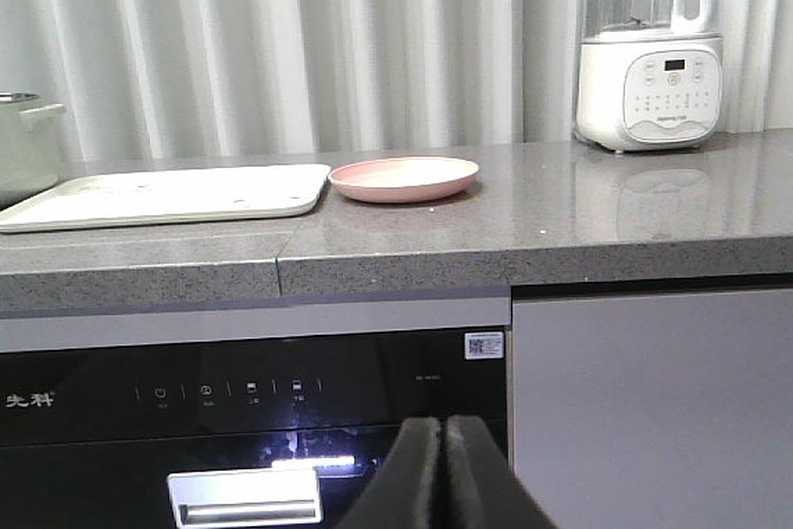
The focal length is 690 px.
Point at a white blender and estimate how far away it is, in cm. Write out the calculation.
Location: (649, 81)
Opposite edges: (579, 68), (720, 68)
Apparent size = 720 - 579 = 141 px
Real size ~ 21.3 cm
Distance = focal length * real size / apparent size = 690 * 21.3 / 141 = 104.2 cm
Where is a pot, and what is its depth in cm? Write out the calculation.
Location: (29, 161)
Opposite edges: (32, 95), (32, 195)
Apparent size = 195 - 95 = 100 px
Real size ~ 13.0 cm
Distance = focal length * real size / apparent size = 690 * 13.0 / 100 = 89.7 cm
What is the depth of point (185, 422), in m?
0.737
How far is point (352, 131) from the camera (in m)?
1.264
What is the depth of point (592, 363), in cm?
71.6
